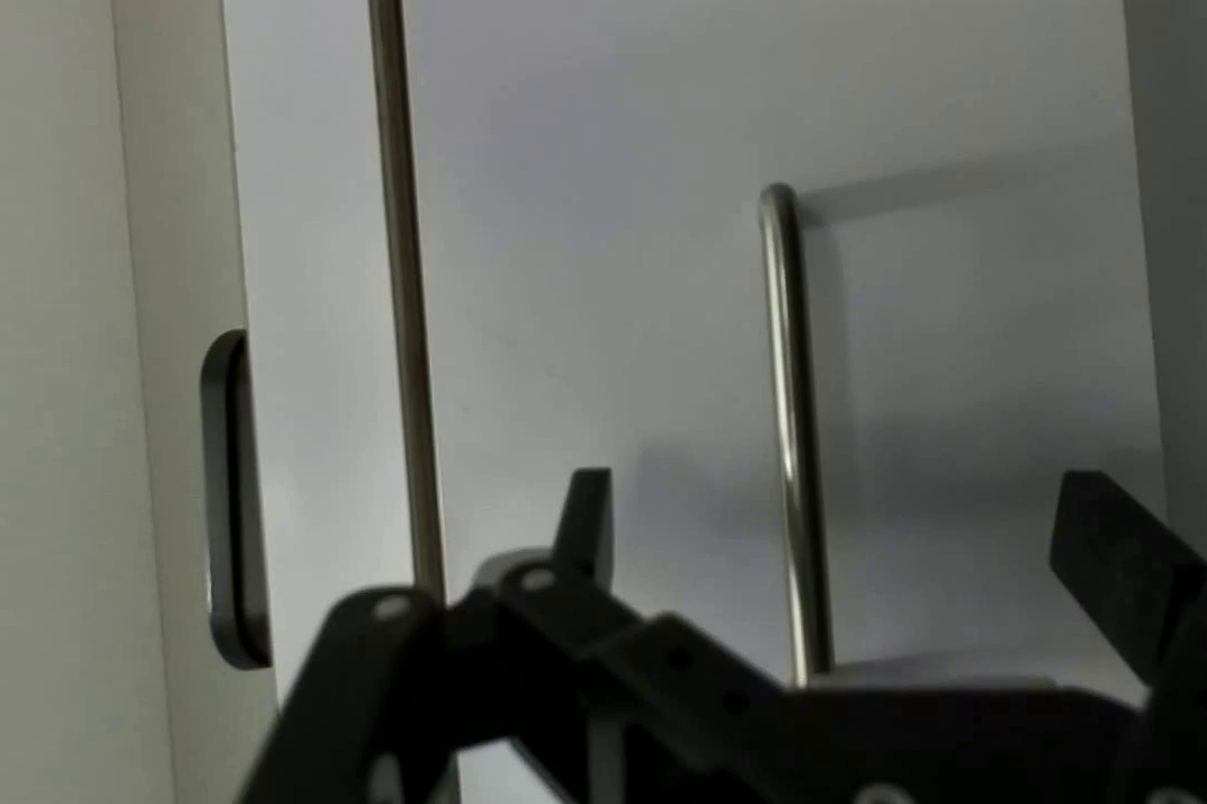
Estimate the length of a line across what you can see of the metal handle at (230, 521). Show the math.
Actual span ~ 17.3 cm
Opposite edges: (216, 338), (242, 667)
Apparent span = sqrt((242 - 216)**2 + (667 - 338)**2) = 330 px
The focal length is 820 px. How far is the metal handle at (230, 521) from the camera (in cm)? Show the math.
Depth = focal length * actual span / apparent span = 820 * 17.3 / 330 = 43.0 cm
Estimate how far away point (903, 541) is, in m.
0.169
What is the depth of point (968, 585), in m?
0.167
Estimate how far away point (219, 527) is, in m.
0.423
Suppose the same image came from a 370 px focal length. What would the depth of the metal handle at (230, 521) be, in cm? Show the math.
Depth = focal length * actual span / apparent span = 370 * 17.3 / 330 = 19.4 cm
